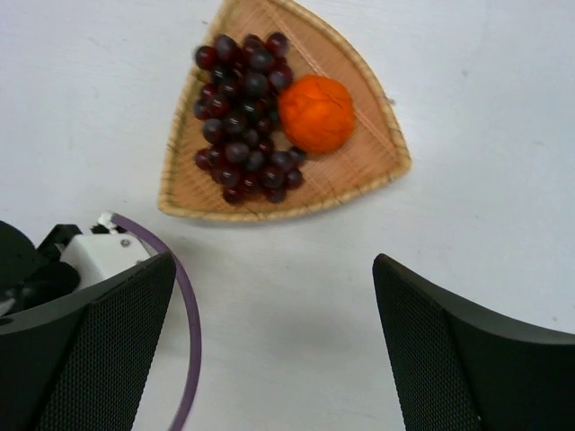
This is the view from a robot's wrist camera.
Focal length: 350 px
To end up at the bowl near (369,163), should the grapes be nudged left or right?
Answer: right
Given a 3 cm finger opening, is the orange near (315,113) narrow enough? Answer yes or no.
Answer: no
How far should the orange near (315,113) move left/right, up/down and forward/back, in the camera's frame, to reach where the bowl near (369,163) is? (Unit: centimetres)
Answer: right: 5.2 cm, down: 3.5 cm, forward: 3.7 cm
